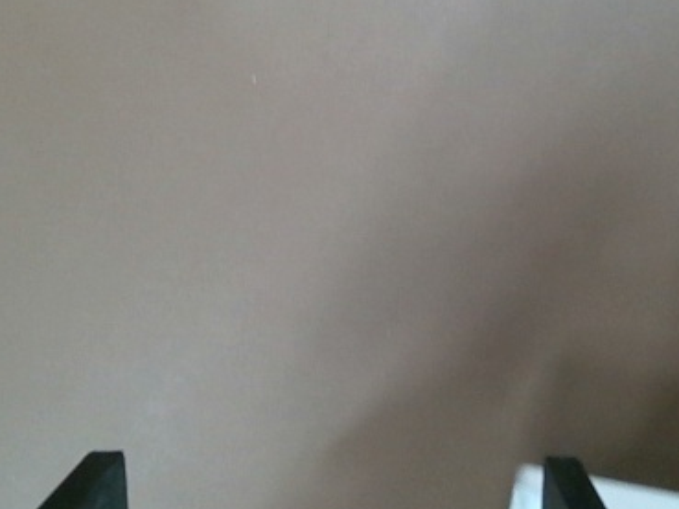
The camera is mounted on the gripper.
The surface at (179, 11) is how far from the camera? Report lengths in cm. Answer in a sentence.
Along the camera's viewing axis, the surface at (179, 11) is 39.1 cm out.
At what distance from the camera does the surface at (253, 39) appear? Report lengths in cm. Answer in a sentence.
The estimated depth of the surface at (253, 39) from the camera is 38.7 cm.
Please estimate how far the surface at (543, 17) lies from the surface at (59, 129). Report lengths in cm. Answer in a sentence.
The surface at (543, 17) and the surface at (59, 129) are 28.6 cm apart.
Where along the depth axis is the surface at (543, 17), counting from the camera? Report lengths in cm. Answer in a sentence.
The distance from the camera to the surface at (543, 17) comes out to 34.8 cm.
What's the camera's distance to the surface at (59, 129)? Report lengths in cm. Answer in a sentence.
The camera is separated from the surface at (59, 129) by 43.2 cm.
